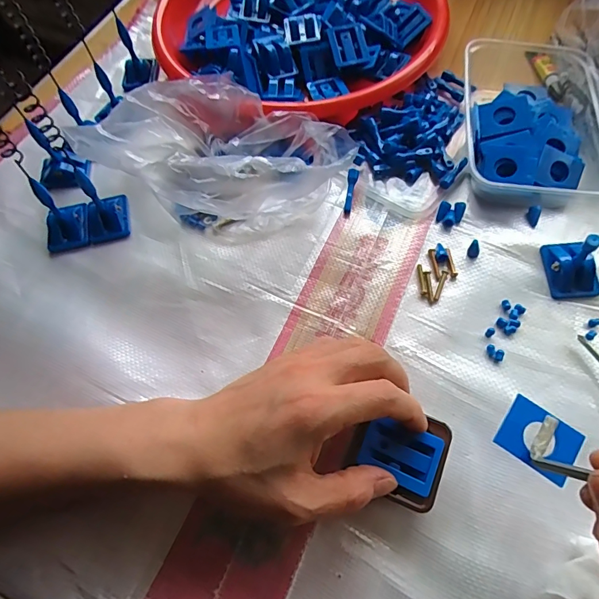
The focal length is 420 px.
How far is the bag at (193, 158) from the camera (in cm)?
34.9
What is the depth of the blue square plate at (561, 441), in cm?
22.8
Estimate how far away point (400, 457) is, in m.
0.25
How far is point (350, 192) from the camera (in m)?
0.36
